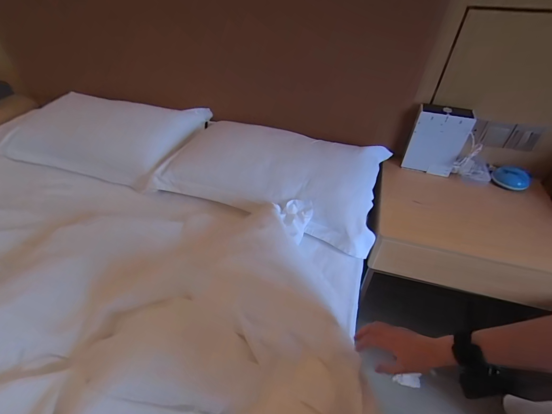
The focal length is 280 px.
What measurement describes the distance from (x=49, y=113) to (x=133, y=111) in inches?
14.81

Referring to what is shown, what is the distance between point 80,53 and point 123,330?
158.6 cm

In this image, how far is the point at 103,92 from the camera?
64.49 inches

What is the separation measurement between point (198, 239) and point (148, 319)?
0.777 ft

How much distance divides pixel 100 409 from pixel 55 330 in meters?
0.21

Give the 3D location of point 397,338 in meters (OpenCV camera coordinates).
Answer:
(0.213, 0.231, 0.490)

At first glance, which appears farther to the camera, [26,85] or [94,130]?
[26,85]

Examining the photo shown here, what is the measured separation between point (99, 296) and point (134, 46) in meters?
1.32

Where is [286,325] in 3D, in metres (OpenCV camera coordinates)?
(0.021, 0.236, 0.557)

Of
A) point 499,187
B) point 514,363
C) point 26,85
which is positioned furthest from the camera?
point 26,85

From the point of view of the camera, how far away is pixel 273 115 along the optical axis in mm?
1429

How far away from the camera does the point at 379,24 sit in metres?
0.70

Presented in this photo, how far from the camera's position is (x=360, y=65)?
0.94 meters

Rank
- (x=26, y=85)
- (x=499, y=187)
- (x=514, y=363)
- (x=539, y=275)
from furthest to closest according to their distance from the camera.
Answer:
(x=26, y=85) → (x=499, y=187) → (x=539, y=275) → (x=514, y=363)

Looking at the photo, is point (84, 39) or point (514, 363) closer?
point (514, 363)

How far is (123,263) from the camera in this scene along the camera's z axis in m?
0.64

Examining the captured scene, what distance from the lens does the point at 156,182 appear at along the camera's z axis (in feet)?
3.17

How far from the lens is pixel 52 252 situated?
62.1 cm

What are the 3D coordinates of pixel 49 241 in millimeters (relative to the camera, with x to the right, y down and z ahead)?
(-518, 78, 639)

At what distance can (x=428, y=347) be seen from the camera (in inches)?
18.04

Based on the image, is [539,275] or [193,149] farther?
[193,149]

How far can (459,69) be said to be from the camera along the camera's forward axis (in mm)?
1054

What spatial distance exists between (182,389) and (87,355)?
0.19 metres
